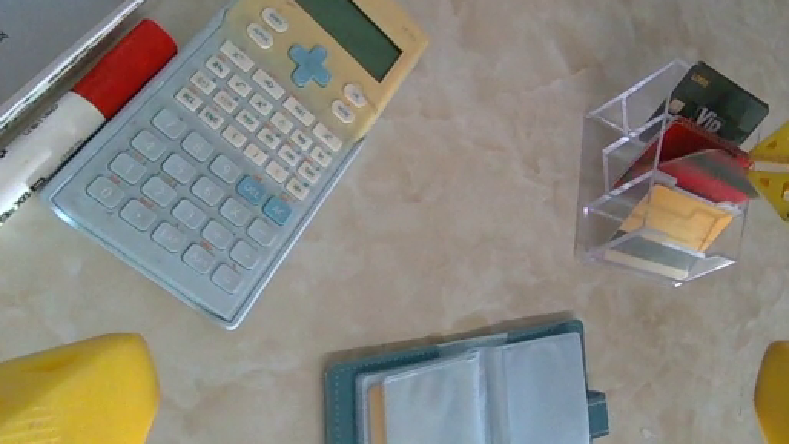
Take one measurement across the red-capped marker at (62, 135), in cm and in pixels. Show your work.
True size ~ 1.4 cm
Edge pixels: (44, 117), (75, 149)
Size in pixels = sqrt((75 - 44)**2 + (149 - 117)**2) = 45 px
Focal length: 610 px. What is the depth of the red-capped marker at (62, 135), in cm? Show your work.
Depth = focal length * true size / size in pixels = 610 * 1.4 / 45 = 19.0 cm
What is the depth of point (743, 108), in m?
0.380
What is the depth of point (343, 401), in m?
0.254
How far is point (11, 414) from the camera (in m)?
0.066
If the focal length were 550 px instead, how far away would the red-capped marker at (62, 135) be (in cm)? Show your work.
Depth = focal length * true size / size in pixels = 550 * 1.4 / 45 = 17.1 cm
